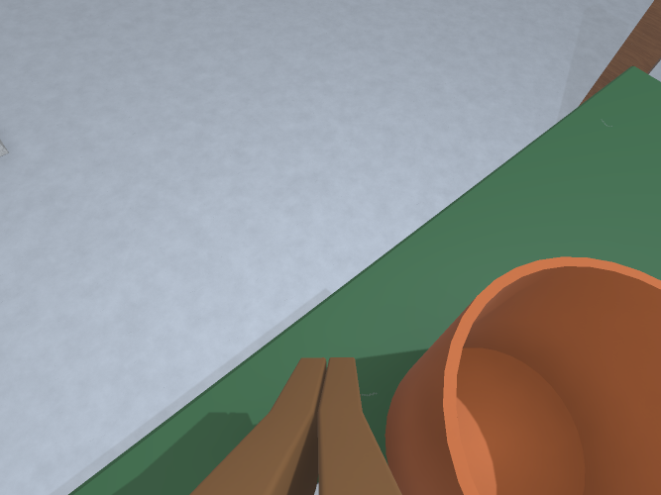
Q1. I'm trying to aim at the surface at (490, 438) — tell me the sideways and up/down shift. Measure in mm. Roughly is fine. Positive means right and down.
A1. (64, 42)

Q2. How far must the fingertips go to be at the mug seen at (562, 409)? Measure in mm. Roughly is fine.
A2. 117

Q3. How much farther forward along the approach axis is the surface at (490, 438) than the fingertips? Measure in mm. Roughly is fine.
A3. 43

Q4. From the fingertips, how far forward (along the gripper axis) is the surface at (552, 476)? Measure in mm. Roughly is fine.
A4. 37

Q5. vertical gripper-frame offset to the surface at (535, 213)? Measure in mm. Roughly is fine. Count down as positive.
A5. -51

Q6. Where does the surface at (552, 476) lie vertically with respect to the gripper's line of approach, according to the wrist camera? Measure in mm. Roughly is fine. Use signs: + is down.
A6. 55

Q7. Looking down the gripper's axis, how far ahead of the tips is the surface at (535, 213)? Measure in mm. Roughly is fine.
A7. 122

